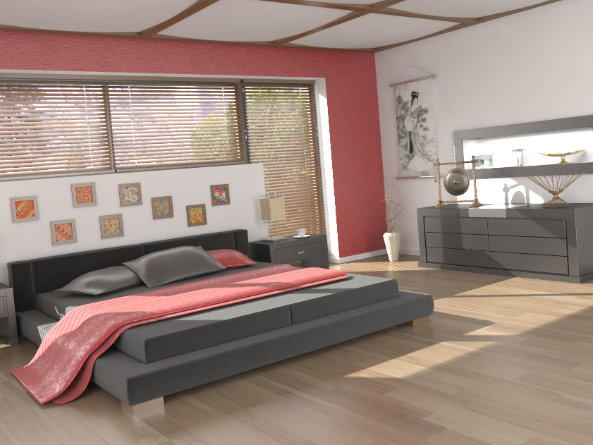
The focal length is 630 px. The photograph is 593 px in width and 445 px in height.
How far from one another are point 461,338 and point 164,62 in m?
3.71

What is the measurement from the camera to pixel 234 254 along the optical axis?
5.39 metres

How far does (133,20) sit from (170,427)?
3.15 metres

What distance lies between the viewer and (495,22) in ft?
19.9

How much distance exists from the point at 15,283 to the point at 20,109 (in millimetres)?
1521

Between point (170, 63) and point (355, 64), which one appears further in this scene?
point (355, 64)

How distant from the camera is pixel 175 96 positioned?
242 inches

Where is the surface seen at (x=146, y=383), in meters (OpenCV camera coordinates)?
(-0.73, 0.78, 3.05)

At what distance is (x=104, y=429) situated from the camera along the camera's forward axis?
2890 millimetres

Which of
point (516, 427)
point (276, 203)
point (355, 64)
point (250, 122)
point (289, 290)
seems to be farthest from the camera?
point (355, 64)

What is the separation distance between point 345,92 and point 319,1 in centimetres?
247

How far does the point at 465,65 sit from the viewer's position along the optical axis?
6.41 metres

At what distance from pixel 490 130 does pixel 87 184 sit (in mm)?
3886

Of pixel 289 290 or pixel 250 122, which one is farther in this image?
pixel 250 122

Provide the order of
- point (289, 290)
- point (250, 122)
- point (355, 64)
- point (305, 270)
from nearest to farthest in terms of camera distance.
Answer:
point (289, 290) < point (305, 270) < point (250, 122) < point (355, 64)

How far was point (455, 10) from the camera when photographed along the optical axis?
5234mm

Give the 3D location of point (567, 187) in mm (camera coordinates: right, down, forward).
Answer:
(2463, -322, 5697)

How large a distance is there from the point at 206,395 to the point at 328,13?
130 inches

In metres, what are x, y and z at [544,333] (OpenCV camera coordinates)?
(1.50, 0.67, 3.81)

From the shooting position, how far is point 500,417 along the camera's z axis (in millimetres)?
2669

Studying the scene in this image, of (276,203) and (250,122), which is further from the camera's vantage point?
(250,122)

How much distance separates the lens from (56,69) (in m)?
5.22

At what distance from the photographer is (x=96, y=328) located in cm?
355
